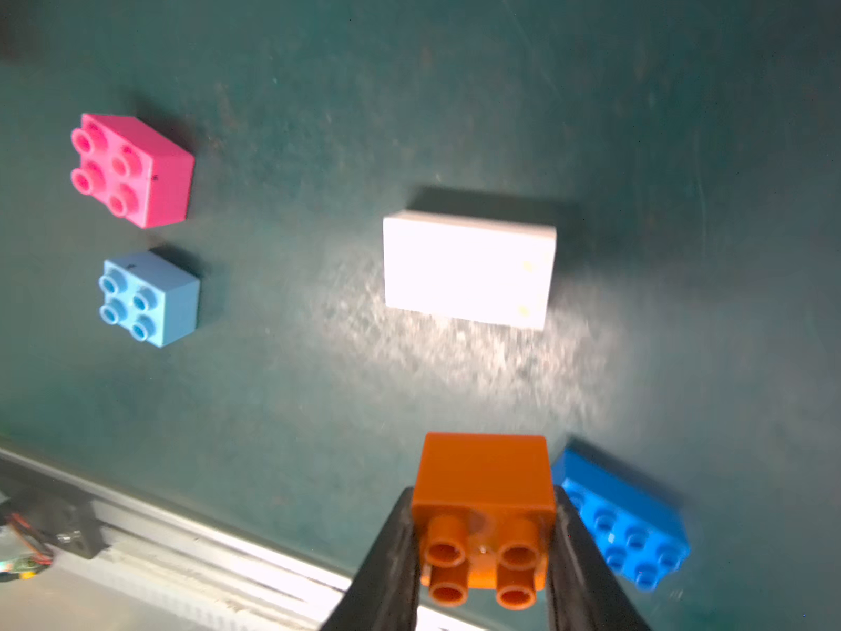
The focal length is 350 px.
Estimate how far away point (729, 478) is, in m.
0.161
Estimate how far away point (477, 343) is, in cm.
16.5
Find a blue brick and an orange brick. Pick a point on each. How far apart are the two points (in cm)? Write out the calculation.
Blue brick: at (151, 294), depth ≈ 16.9 cm
Orange brick: at (484, 505), depth ≈ 7.6 cm
Difference in the image plane ≈ 16.2 cm
Depth difference = 16.9 - 7.6 = 9.3 cm
Distance = √(difference in the image plane² + depth difference²) = √(16.2² + 9.3²) = 18.7 cm
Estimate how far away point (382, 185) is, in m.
0.149
